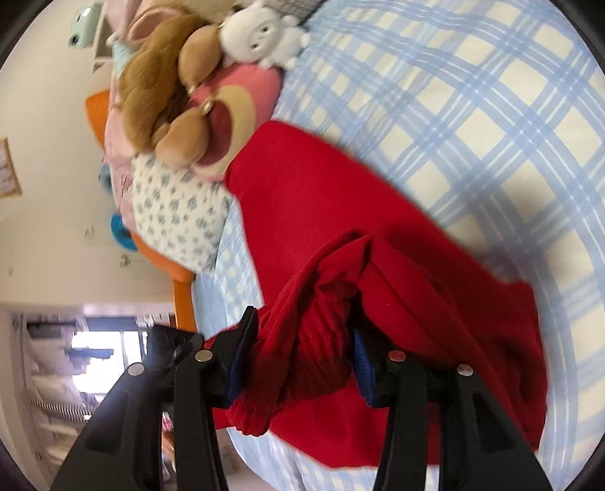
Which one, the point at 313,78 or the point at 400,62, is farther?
the point at 313,78

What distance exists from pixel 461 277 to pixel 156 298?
5.496 feet

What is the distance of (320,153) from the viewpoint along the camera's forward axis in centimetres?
21.5

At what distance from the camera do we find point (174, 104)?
423 mm

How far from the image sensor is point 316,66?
300mm

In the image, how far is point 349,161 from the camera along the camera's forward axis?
0.196m

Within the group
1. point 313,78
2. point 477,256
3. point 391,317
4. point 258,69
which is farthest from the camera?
point 258,69

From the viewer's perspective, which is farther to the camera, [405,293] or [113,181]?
[113,181]

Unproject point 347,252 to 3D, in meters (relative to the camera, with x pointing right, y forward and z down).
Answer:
(0.020, 0.102, 0.003)

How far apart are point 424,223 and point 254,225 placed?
0.762 ft

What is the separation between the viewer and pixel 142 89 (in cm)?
30.9

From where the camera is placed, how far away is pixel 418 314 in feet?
0.269

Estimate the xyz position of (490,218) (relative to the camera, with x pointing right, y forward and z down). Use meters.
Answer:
(0.119, 0.114, -0.018)

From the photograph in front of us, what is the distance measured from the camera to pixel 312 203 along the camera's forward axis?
0.755ft

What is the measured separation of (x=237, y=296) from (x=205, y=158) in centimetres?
35.0

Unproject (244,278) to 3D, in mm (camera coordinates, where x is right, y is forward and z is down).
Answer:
(-134, 539, 76)

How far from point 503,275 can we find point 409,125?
136 mm

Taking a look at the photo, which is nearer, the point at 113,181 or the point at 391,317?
the point at 391,317

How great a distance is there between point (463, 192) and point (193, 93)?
0.462m

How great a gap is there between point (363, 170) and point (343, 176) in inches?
0.74

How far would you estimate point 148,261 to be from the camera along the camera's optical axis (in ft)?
4.768

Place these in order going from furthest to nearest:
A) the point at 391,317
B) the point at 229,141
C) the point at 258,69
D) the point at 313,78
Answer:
1. the point at 229,141
2. the point at 258,69
3. the point at 313,78
4. the point at 391,317

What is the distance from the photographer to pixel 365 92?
0.216 m
